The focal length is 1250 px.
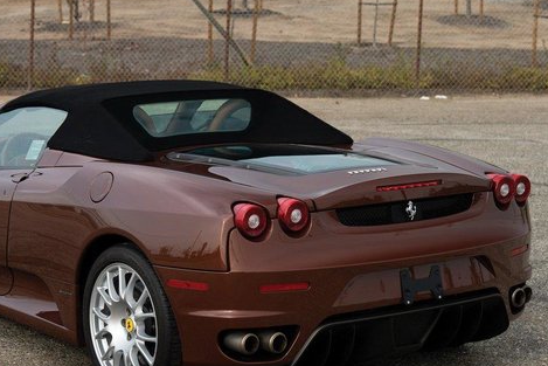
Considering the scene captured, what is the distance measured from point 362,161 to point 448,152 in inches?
31.9

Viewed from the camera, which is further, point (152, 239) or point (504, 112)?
point (504, 112)

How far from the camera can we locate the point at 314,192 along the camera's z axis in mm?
4935

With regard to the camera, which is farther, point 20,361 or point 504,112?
point 504,112

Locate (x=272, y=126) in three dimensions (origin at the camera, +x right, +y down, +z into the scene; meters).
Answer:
(-0.01, -0.28, 6.19)

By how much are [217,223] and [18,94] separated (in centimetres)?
1462

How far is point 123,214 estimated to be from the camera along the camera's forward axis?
5.12 metres

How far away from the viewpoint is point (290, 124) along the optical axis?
6.23m

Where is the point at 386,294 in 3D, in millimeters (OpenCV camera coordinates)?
(437, 434, 4927)

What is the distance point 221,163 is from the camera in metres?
5.42

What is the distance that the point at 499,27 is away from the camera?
38.0m

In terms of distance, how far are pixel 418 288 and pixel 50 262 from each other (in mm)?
1670

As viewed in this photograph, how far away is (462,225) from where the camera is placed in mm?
5236

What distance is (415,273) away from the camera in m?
5.01

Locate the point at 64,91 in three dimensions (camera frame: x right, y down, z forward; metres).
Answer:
(-1.03, -0.45, 6.15)

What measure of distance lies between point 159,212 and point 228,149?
90 centimetres

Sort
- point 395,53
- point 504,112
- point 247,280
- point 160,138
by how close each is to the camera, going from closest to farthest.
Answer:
point 247,280 < point 160,138 < point 504,112 < point 395,53

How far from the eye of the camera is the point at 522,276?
552 cm

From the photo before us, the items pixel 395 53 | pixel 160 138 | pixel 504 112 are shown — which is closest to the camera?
pixel 160 138

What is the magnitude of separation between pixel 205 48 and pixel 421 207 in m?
22.7

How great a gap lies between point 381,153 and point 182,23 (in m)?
32.2

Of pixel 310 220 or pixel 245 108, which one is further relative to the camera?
pixel 245 108

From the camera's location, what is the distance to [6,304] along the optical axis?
5.92m
